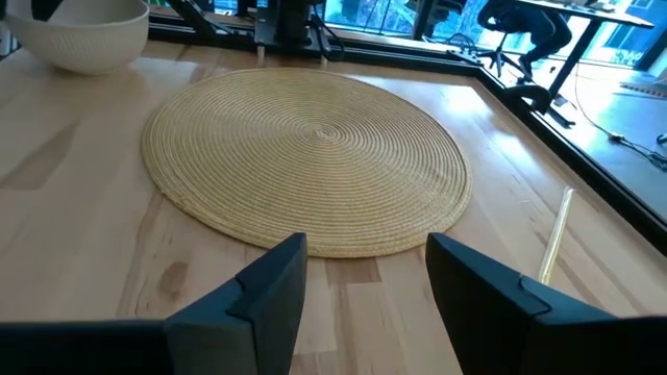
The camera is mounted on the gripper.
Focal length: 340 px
Tell me if the spot at 42,238 is farther away than the spot at 567,193. Reply YES or NO.
NO
If I'm looking through this camera, how far away is the spot at 261,238? (Unit: m) Leave out the unit.
0.259
Range to the spot at 617,81? (Unit: m) Leave out the unit.
3.529
So which is further, the spot at 499,116 or the spot at 5,238?
spot at 499,116
